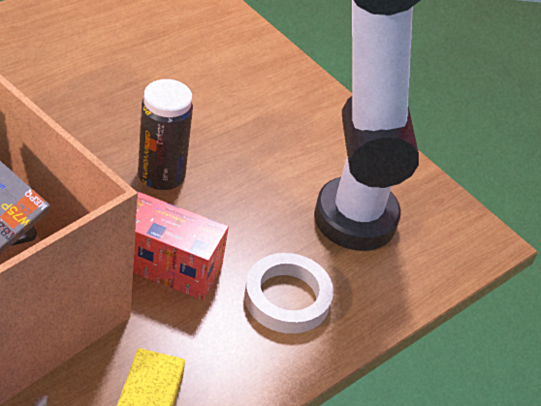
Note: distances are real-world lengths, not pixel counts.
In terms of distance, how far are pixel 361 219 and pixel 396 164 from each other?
12.2 cm

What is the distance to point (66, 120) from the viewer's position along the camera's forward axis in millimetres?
1441

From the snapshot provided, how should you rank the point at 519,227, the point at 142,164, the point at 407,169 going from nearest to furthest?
the point at 407,169, the point at 142,164, the point at 519,227

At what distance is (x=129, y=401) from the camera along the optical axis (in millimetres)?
1096

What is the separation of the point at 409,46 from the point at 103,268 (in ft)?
1.42

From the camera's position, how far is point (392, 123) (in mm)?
1209

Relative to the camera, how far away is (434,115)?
294.0cm

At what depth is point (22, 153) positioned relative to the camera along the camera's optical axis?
47.09 inches

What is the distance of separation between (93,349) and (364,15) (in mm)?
498

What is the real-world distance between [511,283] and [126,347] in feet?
5.08

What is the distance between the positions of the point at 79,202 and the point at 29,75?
0.42 metres

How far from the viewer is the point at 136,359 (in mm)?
1135

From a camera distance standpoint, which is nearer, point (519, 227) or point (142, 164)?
point (142, 164)

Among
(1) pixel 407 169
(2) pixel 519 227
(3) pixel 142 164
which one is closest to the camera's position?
(1) pixel 407 169

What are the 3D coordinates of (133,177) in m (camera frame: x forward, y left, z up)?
(1.380, 0.190, 0.035)

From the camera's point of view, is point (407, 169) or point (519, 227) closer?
point (407, 169)

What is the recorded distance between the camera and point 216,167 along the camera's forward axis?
141.7 cm

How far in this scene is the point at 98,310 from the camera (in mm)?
1148

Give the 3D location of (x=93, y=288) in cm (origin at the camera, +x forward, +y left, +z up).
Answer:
(111.0, 19.7, -9.5)

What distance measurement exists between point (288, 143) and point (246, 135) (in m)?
0.06

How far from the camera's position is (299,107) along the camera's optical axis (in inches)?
60.34

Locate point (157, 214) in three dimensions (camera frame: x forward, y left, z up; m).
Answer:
(1.232, 0.140, -0.014)
